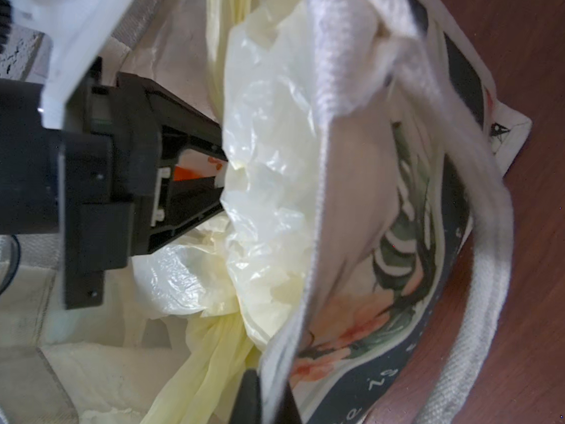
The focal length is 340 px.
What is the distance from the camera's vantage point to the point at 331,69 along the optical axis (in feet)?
0.195

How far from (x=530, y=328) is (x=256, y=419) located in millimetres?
249

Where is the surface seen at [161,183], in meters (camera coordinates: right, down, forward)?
(-0.052, -0.012, 0.140)

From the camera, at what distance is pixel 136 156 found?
0.365 ft

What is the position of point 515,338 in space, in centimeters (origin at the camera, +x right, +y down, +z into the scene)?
(16.2, 8.2, 25.2)

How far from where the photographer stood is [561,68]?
26.4 cm

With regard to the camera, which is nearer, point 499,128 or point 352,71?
point 352,71

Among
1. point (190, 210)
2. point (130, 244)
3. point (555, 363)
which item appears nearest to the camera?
point (130, 244)

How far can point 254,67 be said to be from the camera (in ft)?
0.309

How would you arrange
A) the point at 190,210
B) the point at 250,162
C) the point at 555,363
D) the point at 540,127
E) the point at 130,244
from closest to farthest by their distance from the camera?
1. the point at 250,162
2. the point at 130,244
3. the point at 190,210
4. the point at 555,363
5. the point at 540,127

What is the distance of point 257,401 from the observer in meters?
0.080

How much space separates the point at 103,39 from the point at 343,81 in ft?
0.281

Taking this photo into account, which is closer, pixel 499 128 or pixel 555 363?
pixel 555 363

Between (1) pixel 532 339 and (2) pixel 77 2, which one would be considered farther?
(1) pixel 532 339

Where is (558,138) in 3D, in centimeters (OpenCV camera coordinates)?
(20.0, -5.1, 25.7)

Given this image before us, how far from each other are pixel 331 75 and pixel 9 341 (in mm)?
221

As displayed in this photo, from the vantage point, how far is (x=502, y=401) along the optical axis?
250mm

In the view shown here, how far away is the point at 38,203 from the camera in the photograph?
0.116 m

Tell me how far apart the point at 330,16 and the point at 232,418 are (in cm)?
7.9

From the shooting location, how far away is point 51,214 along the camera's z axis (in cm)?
12.1

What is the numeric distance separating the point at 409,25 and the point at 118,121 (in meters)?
0.094

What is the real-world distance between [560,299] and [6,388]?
337 millimetres

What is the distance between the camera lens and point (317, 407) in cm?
12.5
